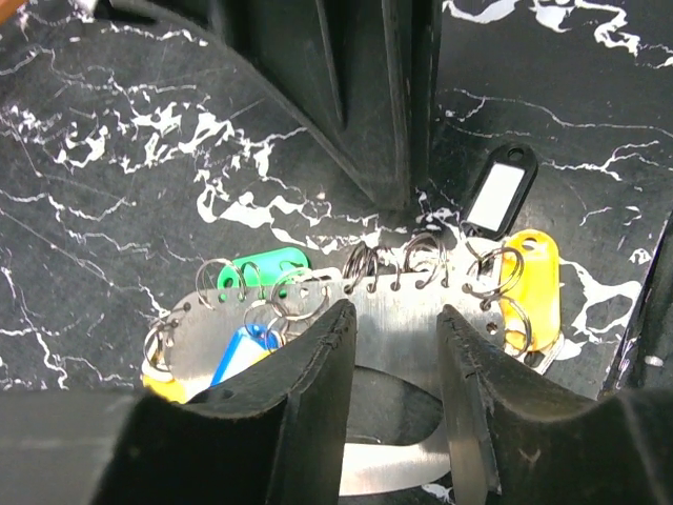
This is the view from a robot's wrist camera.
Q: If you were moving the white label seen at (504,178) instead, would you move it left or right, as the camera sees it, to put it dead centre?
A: Left.
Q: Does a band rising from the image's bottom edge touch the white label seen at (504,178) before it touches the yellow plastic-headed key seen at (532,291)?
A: No.
